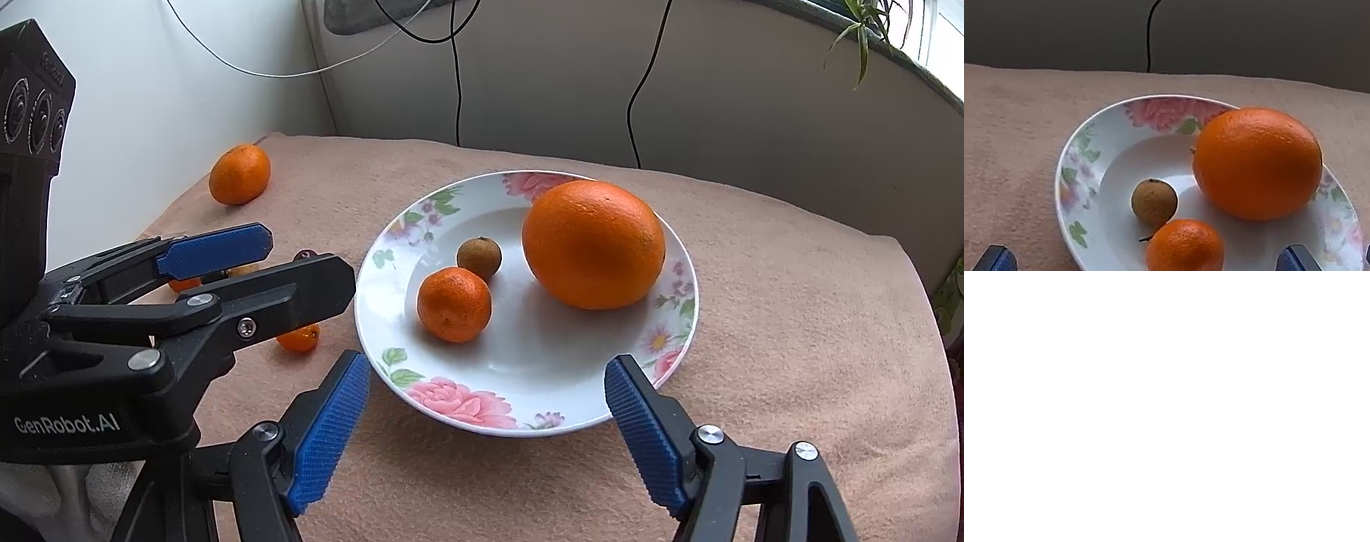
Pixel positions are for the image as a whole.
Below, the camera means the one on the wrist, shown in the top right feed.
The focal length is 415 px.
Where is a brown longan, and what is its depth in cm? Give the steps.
Location: (1153, 202)
Edge pixels: (1135, 215), (1174, 189)
Apparent span = sqrt((1174 - 1135)^2 + (215 - 189)^2) = 47 px
Actual span: about 2.5 cm
Depth = focal length * actual span / apparent span = 415 * 2.5 / 47 = 22.1 cm
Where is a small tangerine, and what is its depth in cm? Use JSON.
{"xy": [1184, 255], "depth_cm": 18.1}
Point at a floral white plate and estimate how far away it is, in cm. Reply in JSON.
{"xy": [1101, 157], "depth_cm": 23.4}
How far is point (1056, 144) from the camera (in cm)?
26.5
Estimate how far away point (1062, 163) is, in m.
0.208
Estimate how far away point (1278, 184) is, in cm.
21.3
